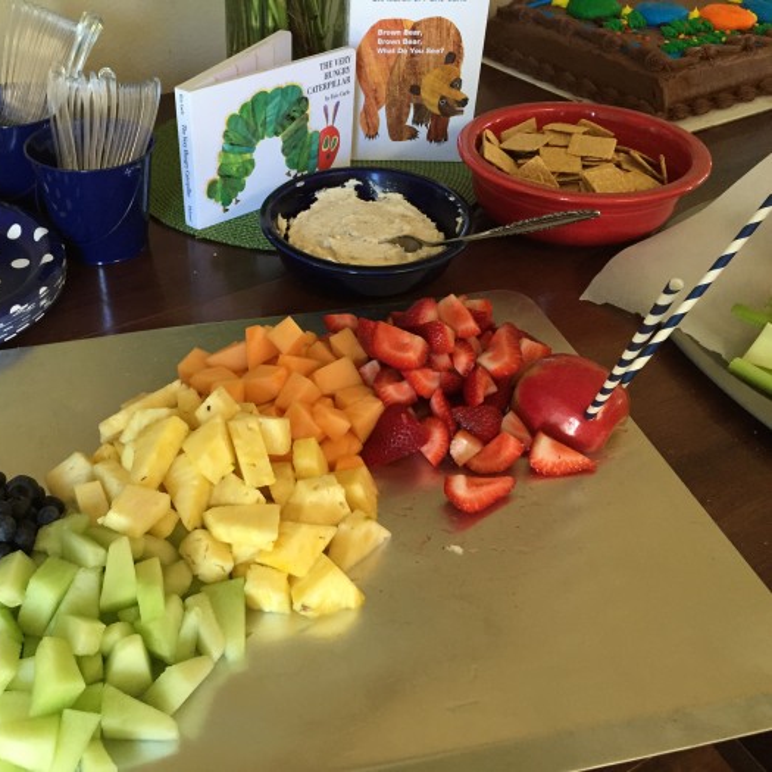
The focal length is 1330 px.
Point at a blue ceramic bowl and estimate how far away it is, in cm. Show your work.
Location: (366, 188)
Endpoints: (261, 227), (468, 230)
Size in pixels = √((468 - 261)² + (230 - 227)²) = 207 px
True size ≈ 17.9 cm
Depth = focal length × true size / size in pixels = 1330 × 17.9 / 207 = 115.0 cm
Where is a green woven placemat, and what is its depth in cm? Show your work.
Location: (247, 224)
Endpoints: (150, 194), (471, 183)
Size in pixels = √((471 - 150)² + (194 - 183)²) = 321 px
True size ≈ 31.0 cm
Depth = focal length × true size / size in pixels = 1330 × 31.0 / 321 = 128.4 cm
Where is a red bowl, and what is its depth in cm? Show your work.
Location: (610, 205)
Endpoints: (463, 161), (705, 178)
Size in pixels = √((705 - 463)² + (178 - 161)²) = 243 px
True size ≈ 21.3 cm
Depth = focal length × true size / size in pixels = 1330 × 21.3 / 243 = 116.6 cm
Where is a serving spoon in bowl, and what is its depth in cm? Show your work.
Location: (500, 230)
Endpoints: (380, 241), (597, 212)
Size in pixels = √((597 - 380)² + (241 - 212)²) = 219 px
True size ≈ 18.4 cm
Depth = focal length × true size / size in pixels = 1330 × 18.4 / 219 = 111.7 cm
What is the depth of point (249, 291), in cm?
115.1
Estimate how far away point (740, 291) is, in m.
1.09
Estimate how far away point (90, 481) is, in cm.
96.0
